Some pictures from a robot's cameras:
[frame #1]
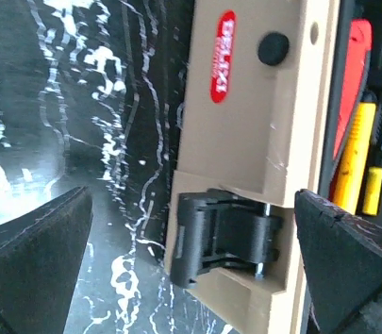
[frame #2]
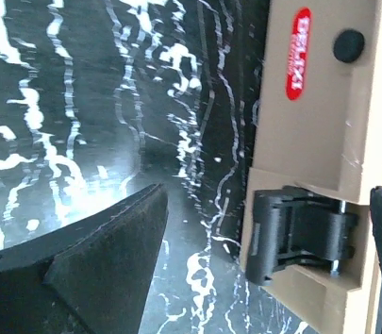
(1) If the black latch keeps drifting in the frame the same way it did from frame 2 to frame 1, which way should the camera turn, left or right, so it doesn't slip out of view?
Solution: left
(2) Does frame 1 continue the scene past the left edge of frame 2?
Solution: no
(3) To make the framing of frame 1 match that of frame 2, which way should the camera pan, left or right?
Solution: left
